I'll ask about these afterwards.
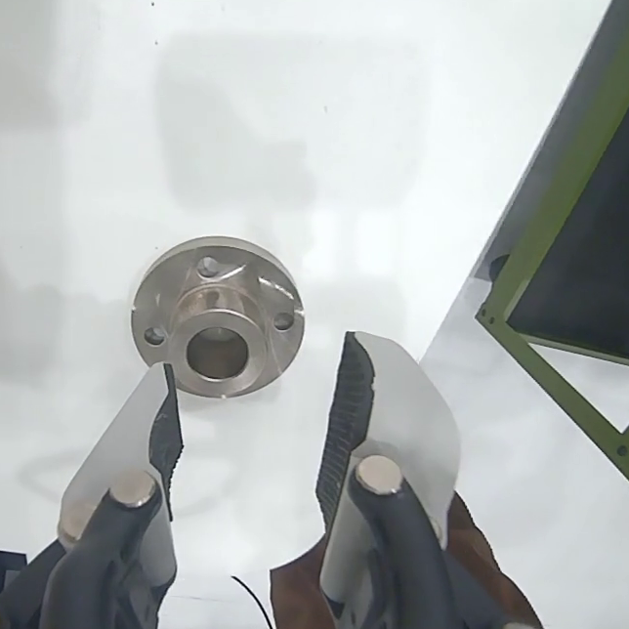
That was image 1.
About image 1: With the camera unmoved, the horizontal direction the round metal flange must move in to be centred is right.
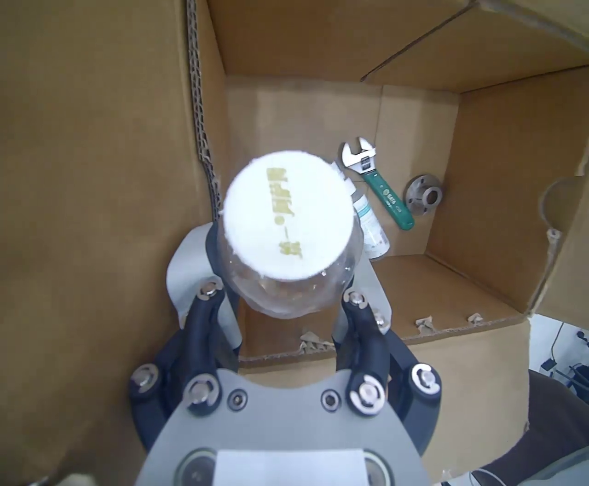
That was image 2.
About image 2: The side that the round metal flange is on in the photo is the right.
